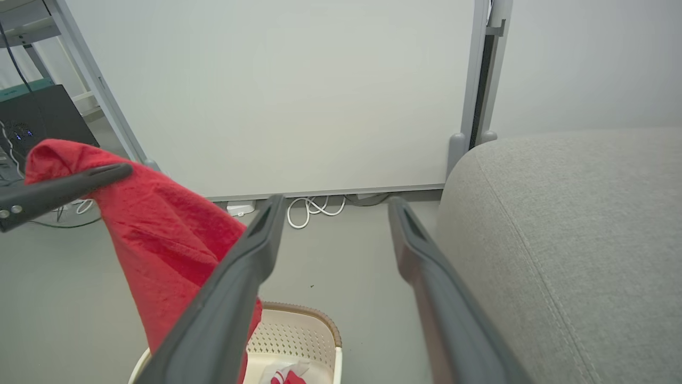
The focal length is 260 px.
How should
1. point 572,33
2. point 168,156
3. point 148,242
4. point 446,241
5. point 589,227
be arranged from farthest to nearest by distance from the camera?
point 168,156
point 572,33
point 446,241
point 589,227
point 148,242

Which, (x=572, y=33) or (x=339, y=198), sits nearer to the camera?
(x=572, y=33)

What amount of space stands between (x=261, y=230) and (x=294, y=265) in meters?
0.66

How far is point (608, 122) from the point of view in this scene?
634mm

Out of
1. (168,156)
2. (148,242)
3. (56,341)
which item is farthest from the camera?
(168,156)

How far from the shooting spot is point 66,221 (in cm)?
104.6

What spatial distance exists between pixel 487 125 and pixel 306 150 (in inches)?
19.56

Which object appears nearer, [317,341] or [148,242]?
[148,242]

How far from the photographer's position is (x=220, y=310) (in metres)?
0.06

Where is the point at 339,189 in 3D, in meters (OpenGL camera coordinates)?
(-0.001, 0.002, -0.838)

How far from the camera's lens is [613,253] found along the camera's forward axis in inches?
8.30

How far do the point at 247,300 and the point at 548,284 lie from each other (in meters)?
0.26

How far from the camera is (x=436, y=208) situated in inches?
32.64

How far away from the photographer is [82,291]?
2.360 ft

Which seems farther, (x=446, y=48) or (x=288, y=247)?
(x=288, y=247)

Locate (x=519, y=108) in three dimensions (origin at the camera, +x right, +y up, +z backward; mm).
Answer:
(455, 208, -644)

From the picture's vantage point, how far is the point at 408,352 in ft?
1.62

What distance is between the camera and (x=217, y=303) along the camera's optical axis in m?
0.06

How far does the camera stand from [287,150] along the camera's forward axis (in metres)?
0.77

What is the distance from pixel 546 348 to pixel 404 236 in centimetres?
21.0

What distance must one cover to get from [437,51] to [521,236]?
0.49 metres

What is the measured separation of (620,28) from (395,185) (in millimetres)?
624

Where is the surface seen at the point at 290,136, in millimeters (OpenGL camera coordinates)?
(-139, 154, -745)
